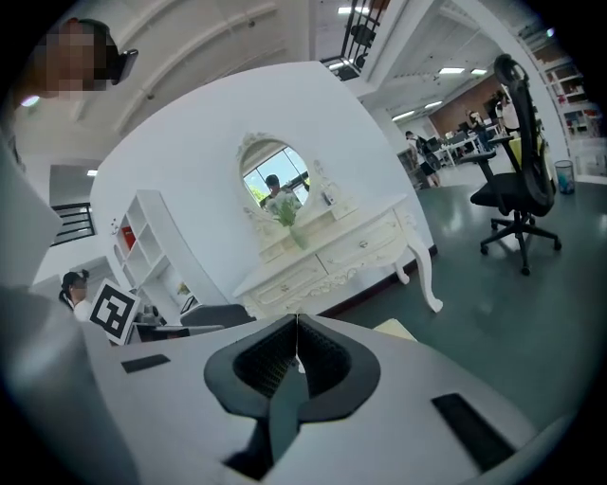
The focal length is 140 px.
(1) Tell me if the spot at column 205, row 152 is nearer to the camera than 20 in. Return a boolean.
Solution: false
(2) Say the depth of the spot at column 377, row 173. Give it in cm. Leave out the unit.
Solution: 89.9
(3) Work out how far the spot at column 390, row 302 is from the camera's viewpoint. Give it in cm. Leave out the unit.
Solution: 95.4
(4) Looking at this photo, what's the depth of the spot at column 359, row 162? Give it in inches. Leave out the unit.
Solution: 34.9
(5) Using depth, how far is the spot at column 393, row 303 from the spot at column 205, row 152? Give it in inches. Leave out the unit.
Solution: 73.3
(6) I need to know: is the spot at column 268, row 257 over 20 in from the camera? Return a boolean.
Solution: true
